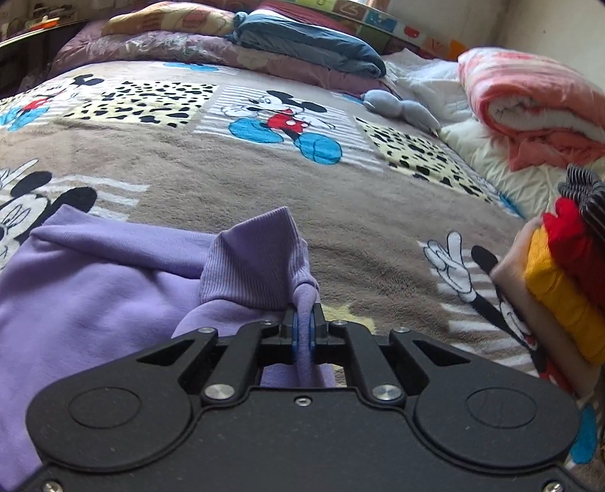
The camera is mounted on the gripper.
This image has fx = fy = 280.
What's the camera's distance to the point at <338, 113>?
Its depth is about 25.0 inches.
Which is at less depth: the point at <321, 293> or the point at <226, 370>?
Looks like the point at <226, 370>.
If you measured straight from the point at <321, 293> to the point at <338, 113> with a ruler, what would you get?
21.8 inches or so.
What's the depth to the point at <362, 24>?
Estimated at 42.4 inches.
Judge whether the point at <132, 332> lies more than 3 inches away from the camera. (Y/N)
Y.
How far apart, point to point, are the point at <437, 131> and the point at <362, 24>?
Close to 32.4 inches.
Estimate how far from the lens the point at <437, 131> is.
That's 30.4 inches.
